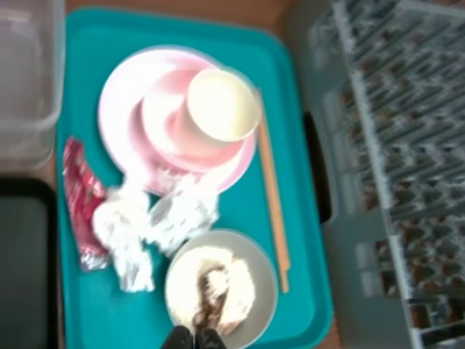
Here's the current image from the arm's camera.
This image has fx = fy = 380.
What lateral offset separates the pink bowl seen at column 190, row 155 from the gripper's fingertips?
left: 6 millimetres
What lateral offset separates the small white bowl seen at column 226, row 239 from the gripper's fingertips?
right: 33 millimetres
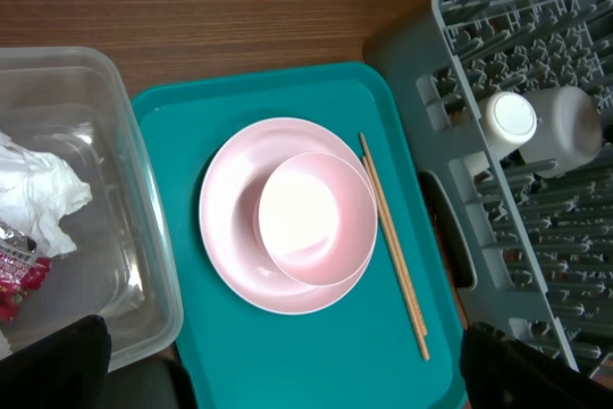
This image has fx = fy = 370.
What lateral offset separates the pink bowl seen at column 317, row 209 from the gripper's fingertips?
right: 30 millimetres
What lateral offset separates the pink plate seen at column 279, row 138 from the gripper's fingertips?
left: 7 millimetres
